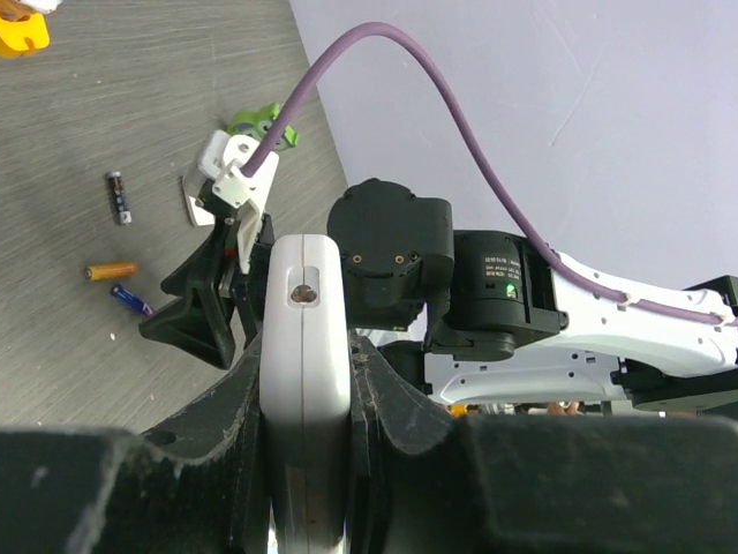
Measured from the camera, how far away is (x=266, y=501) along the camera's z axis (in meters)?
0.105

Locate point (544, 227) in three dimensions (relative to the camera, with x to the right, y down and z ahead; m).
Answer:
(0.273, -0.077, 0.806)

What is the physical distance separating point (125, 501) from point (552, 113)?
79.0cm

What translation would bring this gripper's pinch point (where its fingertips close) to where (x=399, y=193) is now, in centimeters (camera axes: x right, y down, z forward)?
(3.3, -6.5, 12.8)

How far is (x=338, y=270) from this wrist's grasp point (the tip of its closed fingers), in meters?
0.039

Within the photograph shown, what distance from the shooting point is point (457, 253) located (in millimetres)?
330

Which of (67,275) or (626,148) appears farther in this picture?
(626,148)

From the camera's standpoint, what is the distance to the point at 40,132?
0.333 metres

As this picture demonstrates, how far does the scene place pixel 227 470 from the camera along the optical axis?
0.066 metres

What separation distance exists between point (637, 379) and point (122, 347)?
1.432 ft

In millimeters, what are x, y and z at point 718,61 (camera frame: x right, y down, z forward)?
(434, -268, 657)

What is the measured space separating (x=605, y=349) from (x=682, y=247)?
1.600 feet

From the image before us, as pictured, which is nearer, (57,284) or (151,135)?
(57,284)

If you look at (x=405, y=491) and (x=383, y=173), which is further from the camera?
(x=383, y=173)

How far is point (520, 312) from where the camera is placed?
1.037ft

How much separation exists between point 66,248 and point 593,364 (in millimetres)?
452

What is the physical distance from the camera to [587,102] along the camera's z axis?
28.17 inches

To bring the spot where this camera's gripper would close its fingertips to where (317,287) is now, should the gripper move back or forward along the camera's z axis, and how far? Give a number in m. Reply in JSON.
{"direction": "back", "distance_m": 0.040}

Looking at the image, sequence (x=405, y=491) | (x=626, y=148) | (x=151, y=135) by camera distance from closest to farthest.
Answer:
1. (x=405, y=491)
2. (x=151, y=135)
3. (x=626, y=148)

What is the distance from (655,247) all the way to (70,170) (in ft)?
2.532

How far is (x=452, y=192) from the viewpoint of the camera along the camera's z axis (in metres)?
0.817

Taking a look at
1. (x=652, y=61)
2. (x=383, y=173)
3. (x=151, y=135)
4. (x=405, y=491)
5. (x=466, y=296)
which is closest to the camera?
(x=405, y=491)

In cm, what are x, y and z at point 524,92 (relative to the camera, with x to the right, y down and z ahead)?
(22.0, -26.3, 73.2)

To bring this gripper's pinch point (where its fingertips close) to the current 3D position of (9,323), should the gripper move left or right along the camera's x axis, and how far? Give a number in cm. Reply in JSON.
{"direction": "left", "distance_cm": 21.2}

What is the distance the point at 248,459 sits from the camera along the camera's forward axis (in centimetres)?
8.4

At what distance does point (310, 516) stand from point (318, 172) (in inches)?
26.02

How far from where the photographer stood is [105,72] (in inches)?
15.47
